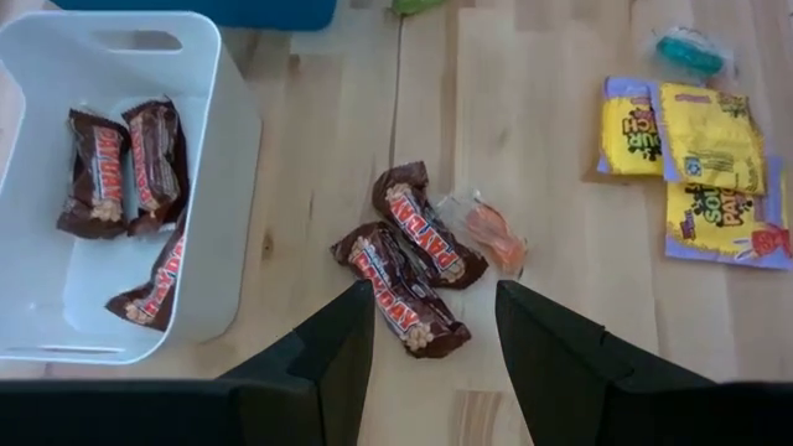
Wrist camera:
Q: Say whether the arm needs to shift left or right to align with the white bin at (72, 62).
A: Left
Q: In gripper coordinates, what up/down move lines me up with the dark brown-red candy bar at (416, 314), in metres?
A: 0.076 metres down
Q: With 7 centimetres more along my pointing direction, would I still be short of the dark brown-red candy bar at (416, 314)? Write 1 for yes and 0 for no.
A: 1
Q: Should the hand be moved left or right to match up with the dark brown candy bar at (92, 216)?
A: Left
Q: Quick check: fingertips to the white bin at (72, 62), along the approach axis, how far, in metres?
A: 0.186 metres
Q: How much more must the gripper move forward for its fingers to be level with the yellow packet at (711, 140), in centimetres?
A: 16.8 centimetres
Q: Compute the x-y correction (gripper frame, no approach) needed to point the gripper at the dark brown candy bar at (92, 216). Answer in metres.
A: 0.211 metres to the left, then 0.027 metres down
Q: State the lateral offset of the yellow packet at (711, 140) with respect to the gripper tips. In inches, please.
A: 7.6 inches to the right
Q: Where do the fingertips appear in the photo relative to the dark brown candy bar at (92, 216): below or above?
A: Below
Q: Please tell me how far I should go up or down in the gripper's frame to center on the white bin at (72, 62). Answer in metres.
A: 0.068 metres up
